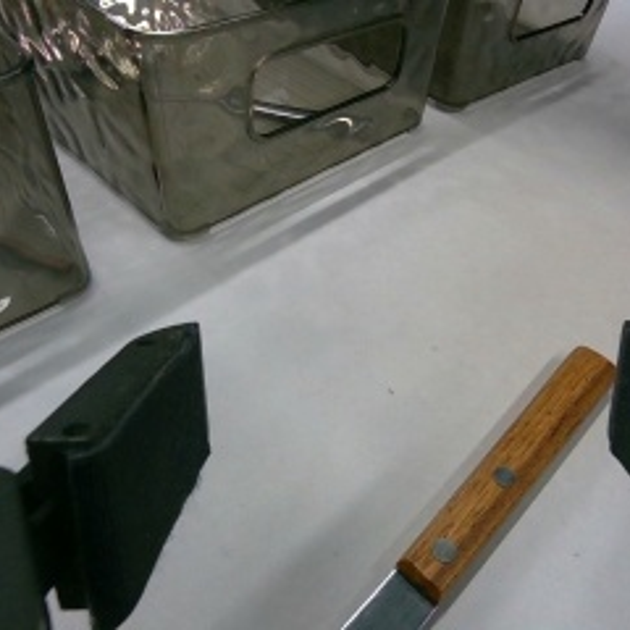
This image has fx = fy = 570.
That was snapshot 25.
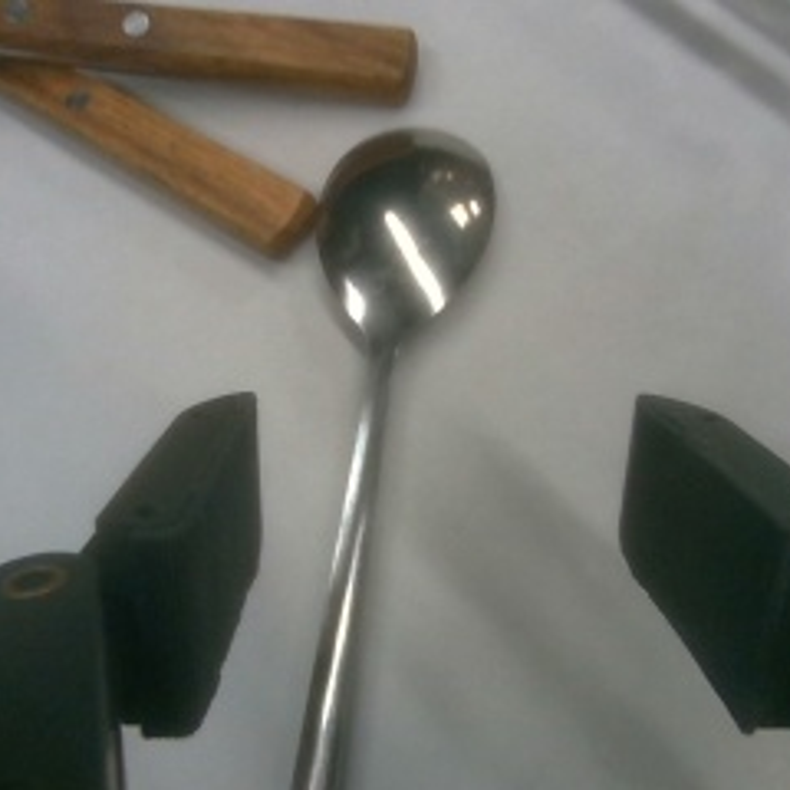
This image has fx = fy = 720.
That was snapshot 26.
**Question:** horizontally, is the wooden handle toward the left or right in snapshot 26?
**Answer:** left

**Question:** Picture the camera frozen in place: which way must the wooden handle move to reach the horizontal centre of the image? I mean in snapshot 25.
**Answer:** left

